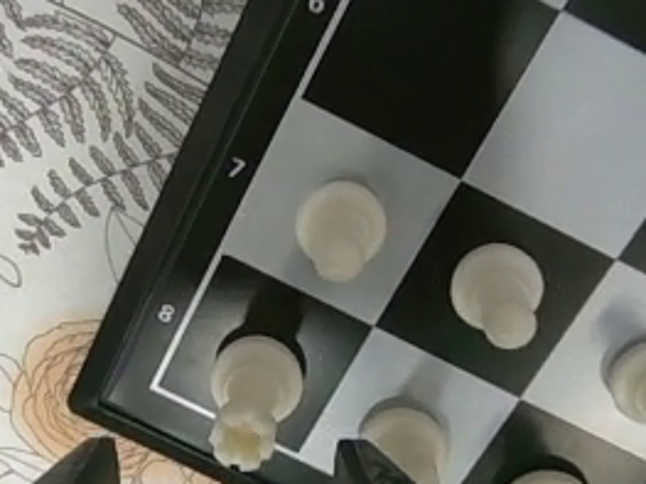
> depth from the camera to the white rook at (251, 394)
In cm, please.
The white rook at (251, 394) sits about 17.5 centimetres away.
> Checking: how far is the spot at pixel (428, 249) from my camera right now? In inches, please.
The depth is 7.0 inches.
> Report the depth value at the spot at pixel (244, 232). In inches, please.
Approximately 7.0 inches.
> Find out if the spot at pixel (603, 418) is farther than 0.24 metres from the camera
No
